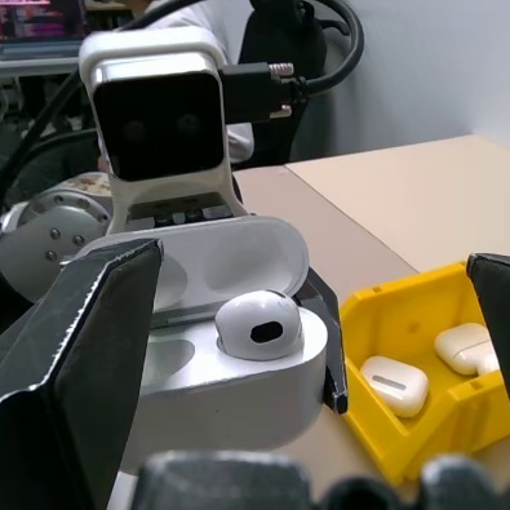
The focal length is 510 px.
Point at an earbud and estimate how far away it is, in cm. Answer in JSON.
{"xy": [260, 323], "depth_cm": 11.5}
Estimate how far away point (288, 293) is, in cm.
14.6
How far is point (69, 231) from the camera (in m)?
0.244
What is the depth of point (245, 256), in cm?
14.5
